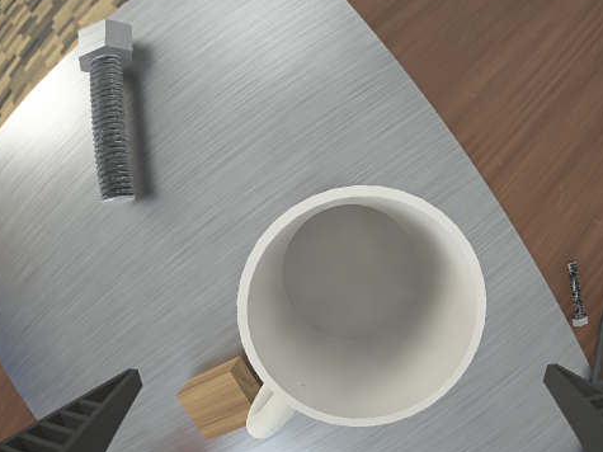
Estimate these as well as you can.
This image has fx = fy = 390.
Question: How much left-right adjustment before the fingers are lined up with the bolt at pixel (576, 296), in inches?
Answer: From here, 5.4 in to the right.

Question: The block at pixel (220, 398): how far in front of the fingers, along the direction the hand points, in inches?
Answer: Approximately 2.9 in.

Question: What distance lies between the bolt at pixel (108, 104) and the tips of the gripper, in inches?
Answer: Close to 7.1 in.

